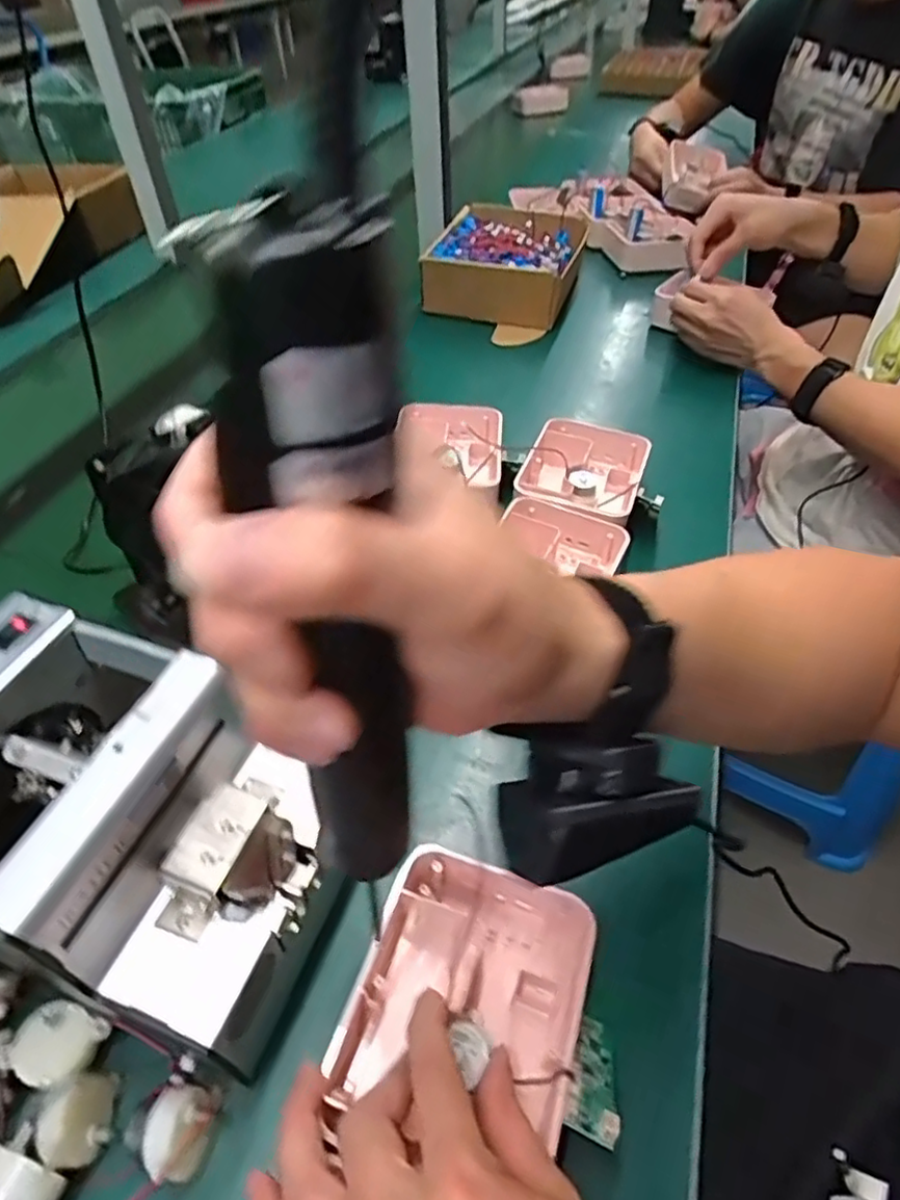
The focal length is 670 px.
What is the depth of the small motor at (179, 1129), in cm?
29.5
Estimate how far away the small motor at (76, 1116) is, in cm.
29.4
